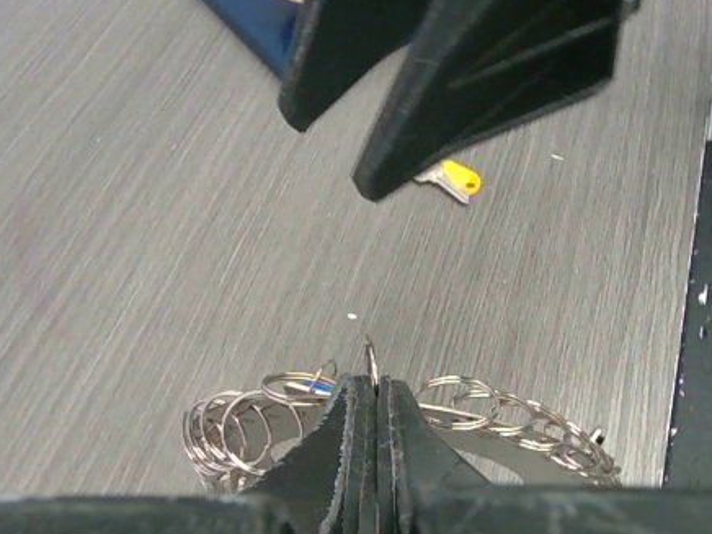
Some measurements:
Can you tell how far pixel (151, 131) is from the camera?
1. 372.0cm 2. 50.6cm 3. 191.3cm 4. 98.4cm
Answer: 2
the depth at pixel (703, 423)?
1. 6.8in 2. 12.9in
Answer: 2
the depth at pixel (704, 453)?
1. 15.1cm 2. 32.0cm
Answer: 2
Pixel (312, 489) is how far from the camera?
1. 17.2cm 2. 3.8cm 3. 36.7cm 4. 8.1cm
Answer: 4
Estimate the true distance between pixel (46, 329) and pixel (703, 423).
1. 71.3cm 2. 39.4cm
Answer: 2
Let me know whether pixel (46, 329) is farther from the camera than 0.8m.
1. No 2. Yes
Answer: 1
